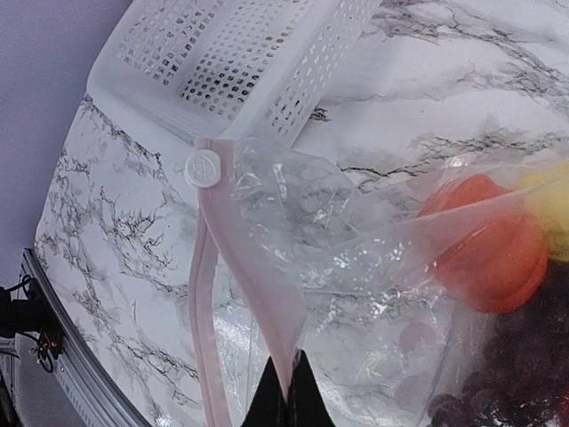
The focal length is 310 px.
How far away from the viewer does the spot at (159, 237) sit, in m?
0.317 meters
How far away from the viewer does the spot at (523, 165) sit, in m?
0.167 meters
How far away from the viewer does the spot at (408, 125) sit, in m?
0.214 meters
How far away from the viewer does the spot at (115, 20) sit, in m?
0.581 meters
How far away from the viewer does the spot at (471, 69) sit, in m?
0.194 meters
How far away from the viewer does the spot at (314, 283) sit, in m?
0.217 meters
